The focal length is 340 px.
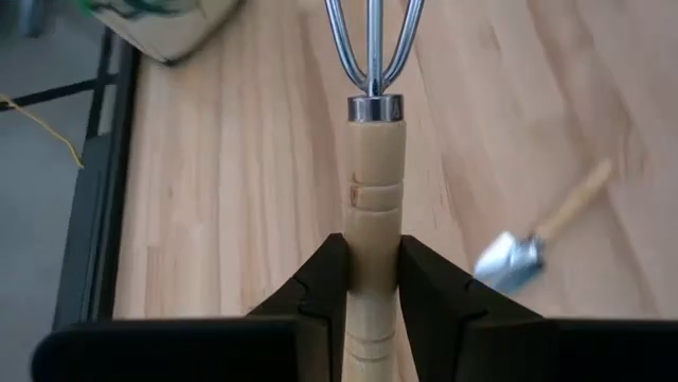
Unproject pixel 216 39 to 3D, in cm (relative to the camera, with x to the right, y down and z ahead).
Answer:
(-18.0, -22.2, 49.0)

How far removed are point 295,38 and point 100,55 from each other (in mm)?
1928

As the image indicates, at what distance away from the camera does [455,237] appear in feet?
1.091

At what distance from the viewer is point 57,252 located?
1.481 meters

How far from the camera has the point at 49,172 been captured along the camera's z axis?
5.370 feet

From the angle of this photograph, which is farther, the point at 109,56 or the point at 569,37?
the point at 109,56

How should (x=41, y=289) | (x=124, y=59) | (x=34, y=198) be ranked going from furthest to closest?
1. (x=34, y=198)
2. (x=41, y=289)
3. (x=124, y=59)

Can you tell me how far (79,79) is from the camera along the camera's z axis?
70.91 inches

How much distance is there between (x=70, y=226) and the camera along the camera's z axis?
1.509 m

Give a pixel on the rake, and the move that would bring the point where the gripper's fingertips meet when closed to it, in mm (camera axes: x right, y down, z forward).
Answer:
(371, 159), offset (-2, -28, -16)

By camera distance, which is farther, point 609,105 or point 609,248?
point 609,105

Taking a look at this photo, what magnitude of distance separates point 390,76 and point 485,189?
0.919ft

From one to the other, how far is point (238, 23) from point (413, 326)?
0.520 metres

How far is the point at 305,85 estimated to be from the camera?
43.0cm

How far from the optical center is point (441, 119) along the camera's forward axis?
0.377m

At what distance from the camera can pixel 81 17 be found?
1980mm

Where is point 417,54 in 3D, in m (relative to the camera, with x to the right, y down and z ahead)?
(0.092, -0.168, 0.411)

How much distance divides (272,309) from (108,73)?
2.185 meters
